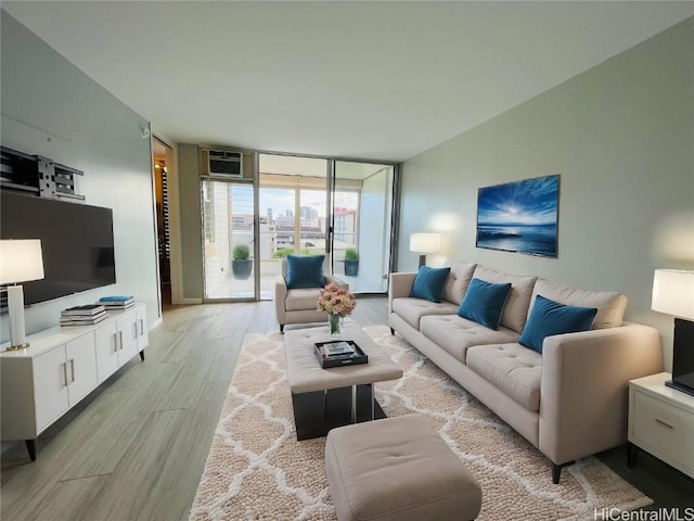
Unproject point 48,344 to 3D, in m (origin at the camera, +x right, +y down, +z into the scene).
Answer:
(-1.76, 0.50, 1.84)

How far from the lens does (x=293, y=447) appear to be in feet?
6.07

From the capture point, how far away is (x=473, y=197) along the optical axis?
3789 millimetres

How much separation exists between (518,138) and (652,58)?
1.13 metres

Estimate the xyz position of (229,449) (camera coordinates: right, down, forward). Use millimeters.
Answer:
(-689, 1109, 1823)

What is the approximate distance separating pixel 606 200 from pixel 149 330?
4.79 m

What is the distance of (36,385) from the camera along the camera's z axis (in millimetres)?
1688

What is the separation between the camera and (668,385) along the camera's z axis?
165 cm

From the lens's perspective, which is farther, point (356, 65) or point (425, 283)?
point (425, 283)

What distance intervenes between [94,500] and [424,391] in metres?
2.11

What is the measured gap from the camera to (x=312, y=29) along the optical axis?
2.02 m

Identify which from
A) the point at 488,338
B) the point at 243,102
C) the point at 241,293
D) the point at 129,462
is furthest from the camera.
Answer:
the point at 241,293

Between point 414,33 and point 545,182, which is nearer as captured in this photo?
point 414,33

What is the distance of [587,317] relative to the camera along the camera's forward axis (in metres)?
1.94

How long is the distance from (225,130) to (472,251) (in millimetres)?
3585

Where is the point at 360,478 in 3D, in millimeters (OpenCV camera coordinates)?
(52, 827, 1184)

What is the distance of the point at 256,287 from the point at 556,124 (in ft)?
15.3

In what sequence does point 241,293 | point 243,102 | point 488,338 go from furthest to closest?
point 241,293 → point 243,102 → point 488,338

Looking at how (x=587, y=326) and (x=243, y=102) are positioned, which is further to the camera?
(x=243, y=102)

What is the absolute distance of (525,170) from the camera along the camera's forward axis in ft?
10.0

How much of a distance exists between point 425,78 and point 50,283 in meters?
3.24

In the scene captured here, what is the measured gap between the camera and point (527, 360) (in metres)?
2.03

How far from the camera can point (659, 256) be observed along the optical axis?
198cm
